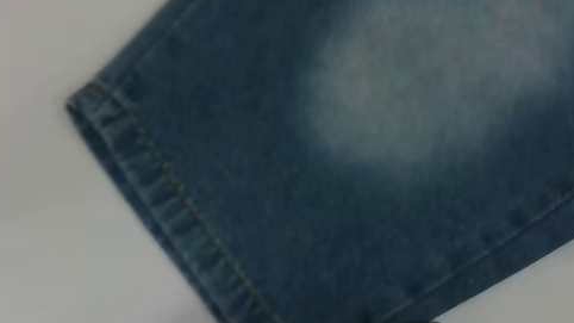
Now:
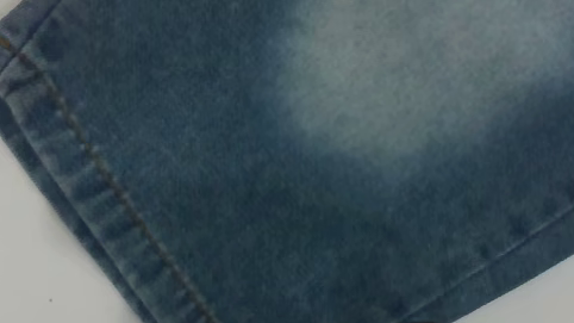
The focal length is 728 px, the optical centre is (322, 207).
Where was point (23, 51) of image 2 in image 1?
[113, 95]
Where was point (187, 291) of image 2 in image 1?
[238, 277]
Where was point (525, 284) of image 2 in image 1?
[526, 269]
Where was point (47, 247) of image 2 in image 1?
[130, 243]
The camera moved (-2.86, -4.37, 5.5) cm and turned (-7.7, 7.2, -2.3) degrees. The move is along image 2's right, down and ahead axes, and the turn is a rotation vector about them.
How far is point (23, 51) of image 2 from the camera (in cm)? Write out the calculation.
Same point in image 1: (113, 95)
Lens distortion: small
Corrected for the turn = (113, 95) rotated by (7.7, -7.2, 2.3) degrees = (8, -27)
Parallax in y = -27 − 51 = -78 px
Pixels from centre = -27 − 207 = -234 px
Depth = (focal length × move down − pixels from centre × move ahead) / parallax = (728 × (-4.37) − (-234) × 5.5) / (-78) = (-3181.36 − (-1287)) / (-78) = -1894.36 / (-78) = 24.3 cm
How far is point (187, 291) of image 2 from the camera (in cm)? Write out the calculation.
Same point in image 1: (238, 277)
Lens distortion: small
Corrected for the turn = (238, 277) rotated by (7.7, -7.2, 2.3) degrees = (143, 174)
Parallax in y = 174 − 291 = -117 px
Pixels from centre = 174 − 207 = -33 px
Depth = (focal length × move down − pixels from centre × move ahead) / parallax = (728 × (-4.37) − (-33) × 5.5) / (-117) = (-3181.36 − (-181.5)) / (-117) = -2999.86 / (-117) = 25.6 cm
